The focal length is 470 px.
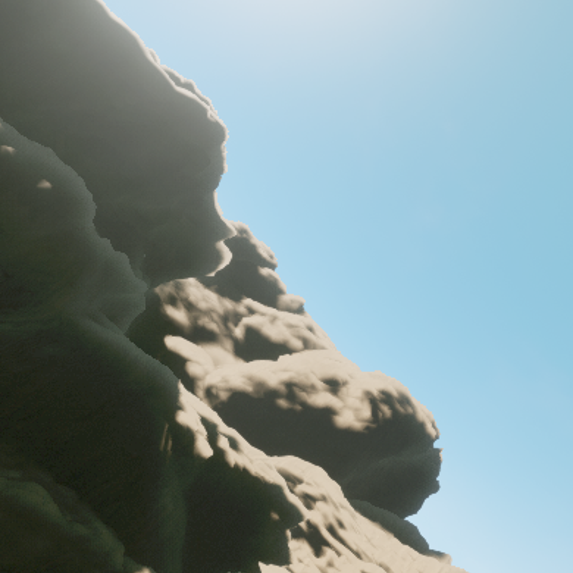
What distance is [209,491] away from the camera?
38411 millimetres

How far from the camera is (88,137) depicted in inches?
1620

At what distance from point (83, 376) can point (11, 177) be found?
13.1 meters

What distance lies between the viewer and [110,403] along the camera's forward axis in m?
30.8

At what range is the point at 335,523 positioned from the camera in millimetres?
63716

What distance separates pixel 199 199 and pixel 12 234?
3133cm

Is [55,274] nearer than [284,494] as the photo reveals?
Yes

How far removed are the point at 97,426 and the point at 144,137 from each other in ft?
94.3

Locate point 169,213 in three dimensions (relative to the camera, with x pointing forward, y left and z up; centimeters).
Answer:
(5556, 1436, 894)

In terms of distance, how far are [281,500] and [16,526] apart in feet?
79.6

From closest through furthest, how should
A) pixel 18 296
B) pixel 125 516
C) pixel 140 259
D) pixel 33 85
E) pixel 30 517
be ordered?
pixel 30 517, pixel 18 296, pixel 125 516, pixel 33 85, pixel 140 259

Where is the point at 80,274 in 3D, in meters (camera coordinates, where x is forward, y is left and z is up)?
(29.87, 13.64, 0.88)

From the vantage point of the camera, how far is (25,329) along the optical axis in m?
30.5

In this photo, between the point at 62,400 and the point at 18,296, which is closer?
the point at 18,296

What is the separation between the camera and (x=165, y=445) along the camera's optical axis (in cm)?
3165

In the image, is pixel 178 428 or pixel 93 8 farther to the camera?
pixel 93 8

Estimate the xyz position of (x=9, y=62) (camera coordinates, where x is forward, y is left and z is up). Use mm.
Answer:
(40324, 25727, 20778)

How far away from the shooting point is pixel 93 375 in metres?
30.5

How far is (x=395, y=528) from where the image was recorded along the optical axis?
263 ft

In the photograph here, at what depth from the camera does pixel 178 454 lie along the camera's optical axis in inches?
1308

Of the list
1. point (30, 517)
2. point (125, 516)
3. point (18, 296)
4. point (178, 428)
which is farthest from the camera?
point (178, 428)

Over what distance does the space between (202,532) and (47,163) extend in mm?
29151

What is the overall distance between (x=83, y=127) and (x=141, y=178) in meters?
8.80
